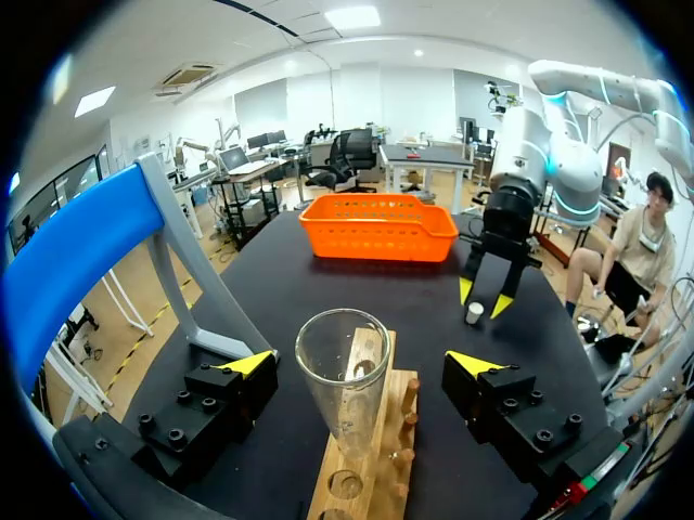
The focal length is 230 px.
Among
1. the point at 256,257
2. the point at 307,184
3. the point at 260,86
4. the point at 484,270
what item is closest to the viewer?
the point at 484,270

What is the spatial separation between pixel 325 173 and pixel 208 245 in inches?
61.78

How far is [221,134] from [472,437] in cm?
329.7

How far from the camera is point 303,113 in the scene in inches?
170.44

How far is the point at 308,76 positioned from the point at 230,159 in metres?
3.958

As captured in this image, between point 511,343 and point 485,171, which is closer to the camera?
point 511,343

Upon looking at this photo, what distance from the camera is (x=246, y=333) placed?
0.224 meters

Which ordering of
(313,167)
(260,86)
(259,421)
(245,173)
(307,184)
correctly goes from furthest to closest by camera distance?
(260,86), (307,184), (313,167), (245,173), (259,421)

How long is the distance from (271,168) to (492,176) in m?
1.993

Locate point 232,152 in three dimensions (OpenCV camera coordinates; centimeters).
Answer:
(-119.8, -113.5, 175.3)

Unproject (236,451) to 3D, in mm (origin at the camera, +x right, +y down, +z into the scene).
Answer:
(-130, 194, 163)

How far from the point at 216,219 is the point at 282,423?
10.654 feet

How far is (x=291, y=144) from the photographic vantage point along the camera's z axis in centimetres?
448.5

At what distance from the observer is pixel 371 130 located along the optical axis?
2875 mm

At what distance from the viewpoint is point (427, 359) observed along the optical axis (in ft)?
0.857

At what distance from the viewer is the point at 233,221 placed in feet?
7.226

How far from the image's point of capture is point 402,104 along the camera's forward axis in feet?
12.612

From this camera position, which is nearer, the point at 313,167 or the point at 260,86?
the point at 313,167

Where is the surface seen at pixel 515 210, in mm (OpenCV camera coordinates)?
(183, -70, 216)

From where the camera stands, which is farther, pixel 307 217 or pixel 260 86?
pixel 260 86

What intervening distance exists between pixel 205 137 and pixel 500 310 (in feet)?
20.174

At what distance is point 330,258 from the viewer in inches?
17.75

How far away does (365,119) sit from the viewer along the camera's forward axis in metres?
4.157
